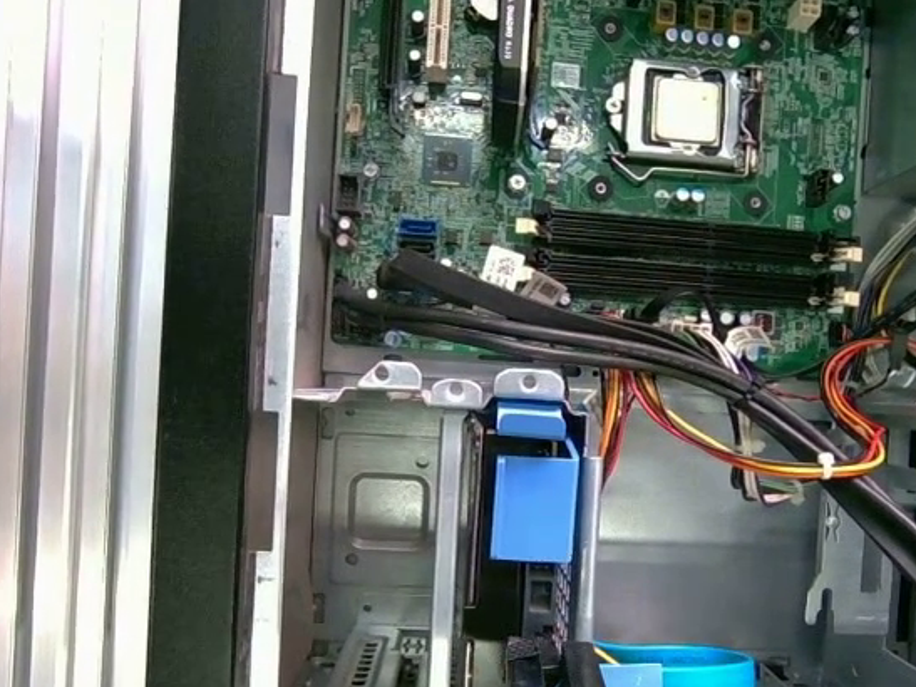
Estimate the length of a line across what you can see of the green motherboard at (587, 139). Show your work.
Physical size ≈ 24.7 cm
Opposite edges: (339, 139), (859, 139)
Size in pixels = 859 - 339 = 520 px
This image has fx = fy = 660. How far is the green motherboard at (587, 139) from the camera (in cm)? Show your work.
Depth = focal length · physical size / size in pixels = 660 · 24.7 / 520 = 31.4 cm
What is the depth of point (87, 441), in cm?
30.7
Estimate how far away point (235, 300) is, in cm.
14.1
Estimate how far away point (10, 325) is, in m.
0.302
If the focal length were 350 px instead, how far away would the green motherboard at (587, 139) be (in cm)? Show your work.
Depth = focal length · physical size / size in pixels = 350 · 24.7 / 520 = 16.6 cm
